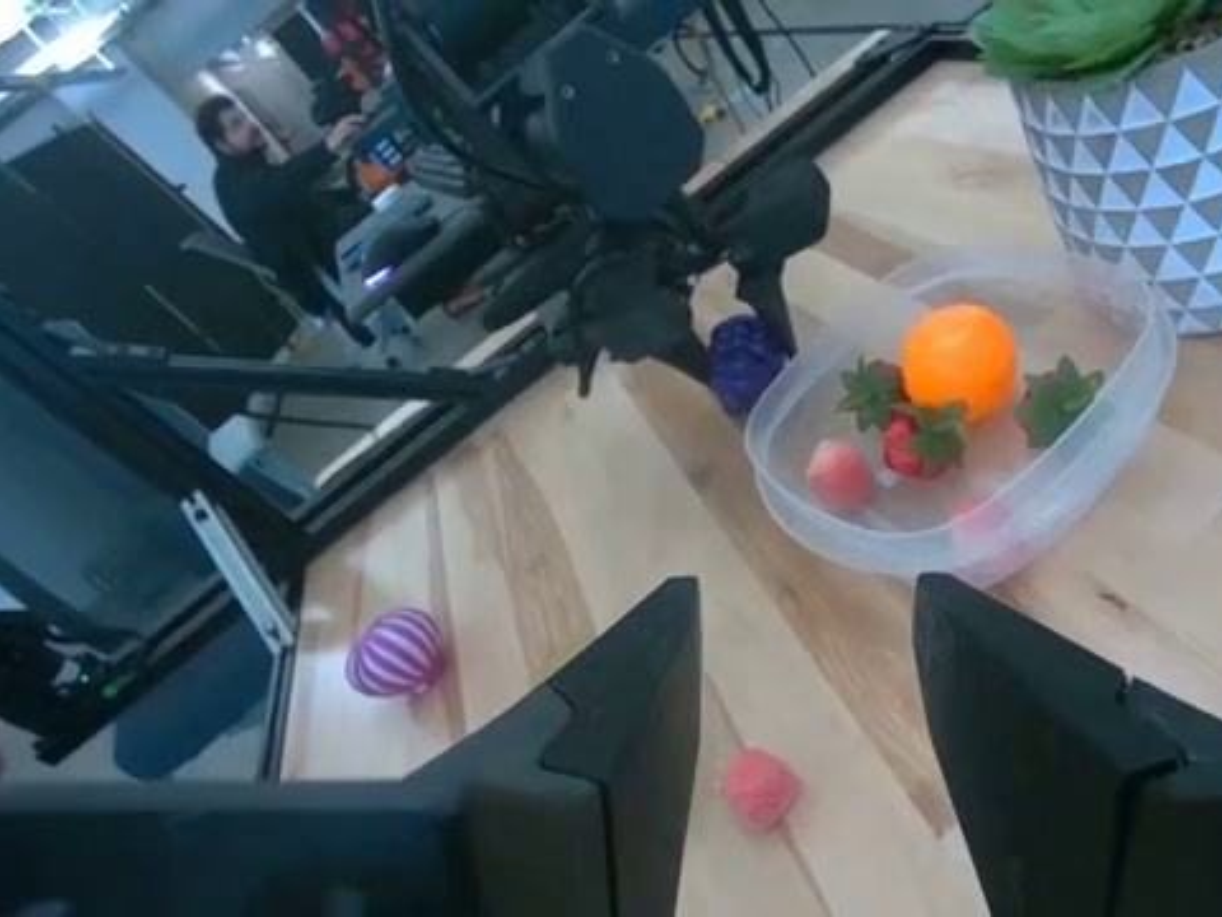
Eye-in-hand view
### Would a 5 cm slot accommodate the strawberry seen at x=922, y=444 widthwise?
yes

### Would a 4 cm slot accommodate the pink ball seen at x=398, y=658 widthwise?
no

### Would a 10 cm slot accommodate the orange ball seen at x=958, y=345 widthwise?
yes

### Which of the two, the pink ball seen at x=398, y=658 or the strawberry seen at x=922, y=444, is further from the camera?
the pink ball

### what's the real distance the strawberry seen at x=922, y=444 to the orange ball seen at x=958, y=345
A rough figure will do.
about 5 cm

